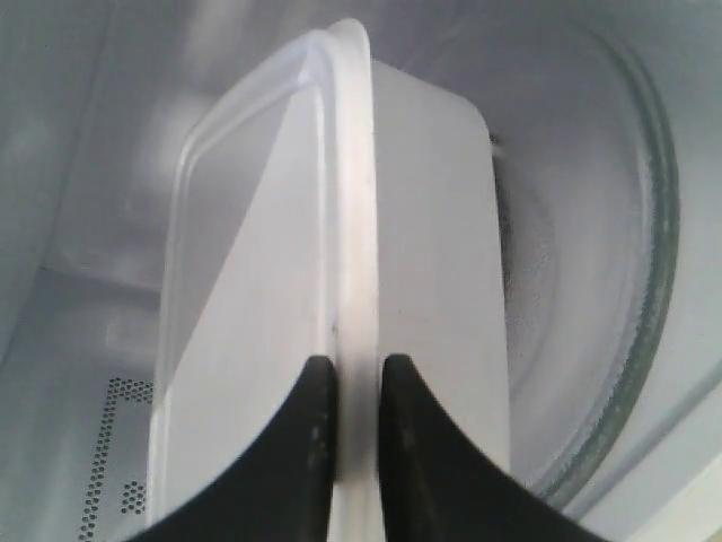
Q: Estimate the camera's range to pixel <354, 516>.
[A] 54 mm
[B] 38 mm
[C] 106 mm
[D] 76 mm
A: [C]
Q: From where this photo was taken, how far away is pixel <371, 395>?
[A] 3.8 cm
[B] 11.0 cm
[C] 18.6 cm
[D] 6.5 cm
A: [B]
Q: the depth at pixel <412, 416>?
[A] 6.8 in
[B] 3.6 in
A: [B]
